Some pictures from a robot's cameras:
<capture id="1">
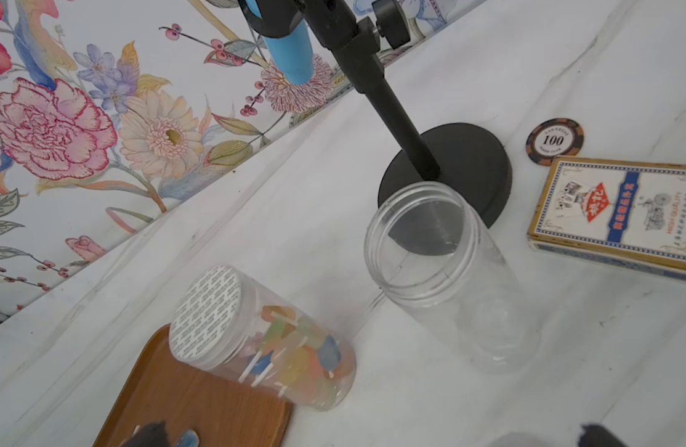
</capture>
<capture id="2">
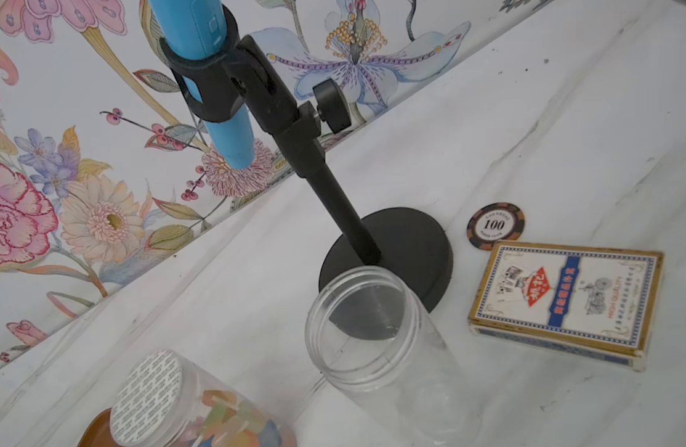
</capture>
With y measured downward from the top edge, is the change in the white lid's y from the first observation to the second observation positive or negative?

positive

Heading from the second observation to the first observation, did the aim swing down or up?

down

